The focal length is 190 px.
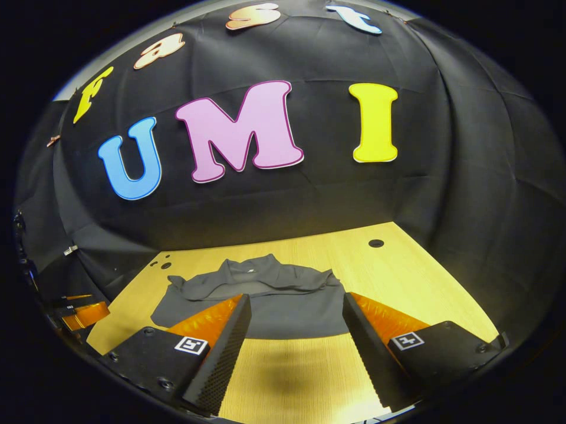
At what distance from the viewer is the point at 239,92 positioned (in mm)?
432

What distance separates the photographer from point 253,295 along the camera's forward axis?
45.2cm

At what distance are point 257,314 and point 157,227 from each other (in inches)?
22.96

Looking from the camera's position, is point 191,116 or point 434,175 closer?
point 191,116

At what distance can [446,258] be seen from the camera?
0.530 metres

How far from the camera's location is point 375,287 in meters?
0.396

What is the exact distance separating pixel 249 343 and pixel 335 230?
1.753ft

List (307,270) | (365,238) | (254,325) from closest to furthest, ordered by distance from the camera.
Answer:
(254,325) < (307,270) < (365,238)

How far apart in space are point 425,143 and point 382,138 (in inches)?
7.75

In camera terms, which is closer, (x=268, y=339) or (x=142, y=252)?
(x=268, y=339)

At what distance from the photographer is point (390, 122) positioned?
18.32 inches

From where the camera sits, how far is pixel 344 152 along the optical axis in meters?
0.527

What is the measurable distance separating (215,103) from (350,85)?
0.401m

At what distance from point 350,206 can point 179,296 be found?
2.203 feet

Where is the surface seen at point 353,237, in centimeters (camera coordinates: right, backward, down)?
(25.5, -64.5, 10.5)

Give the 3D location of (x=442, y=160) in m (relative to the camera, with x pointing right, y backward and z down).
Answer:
(0.616, -0.512, -0.236)

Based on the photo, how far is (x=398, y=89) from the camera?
15.91 inches

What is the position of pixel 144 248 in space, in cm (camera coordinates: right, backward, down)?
(-68.5, -72.8, 19.8)

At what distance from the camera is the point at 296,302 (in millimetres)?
390

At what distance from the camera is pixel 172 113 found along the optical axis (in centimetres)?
44.6

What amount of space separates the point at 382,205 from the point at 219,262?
64.9 centimetres

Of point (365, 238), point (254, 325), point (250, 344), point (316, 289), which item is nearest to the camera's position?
point (250, 344)
